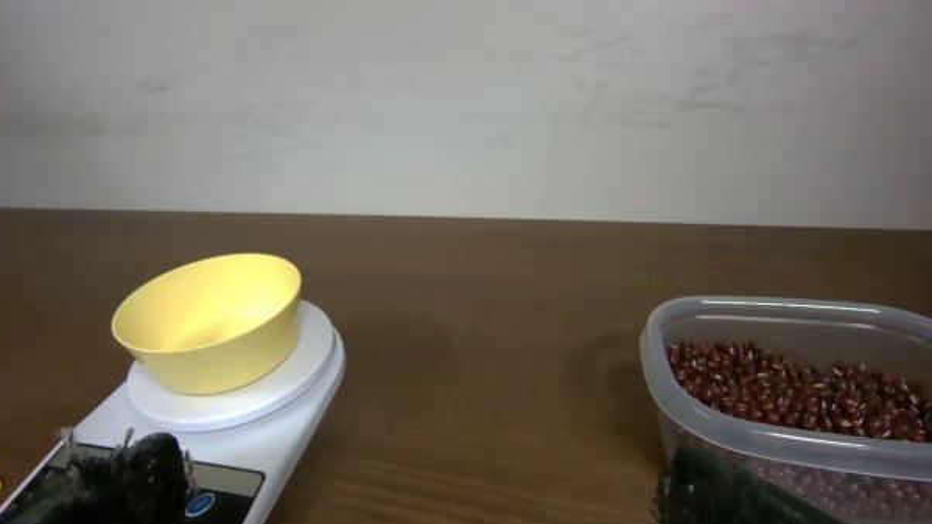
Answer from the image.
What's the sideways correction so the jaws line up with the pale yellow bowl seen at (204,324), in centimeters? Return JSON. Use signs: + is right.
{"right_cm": -17.2}
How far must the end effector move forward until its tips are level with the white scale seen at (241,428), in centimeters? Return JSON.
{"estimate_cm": 17.3}
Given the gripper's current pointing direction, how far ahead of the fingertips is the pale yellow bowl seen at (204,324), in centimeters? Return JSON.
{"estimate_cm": 25.9}
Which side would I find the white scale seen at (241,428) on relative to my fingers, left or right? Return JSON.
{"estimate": "left"}
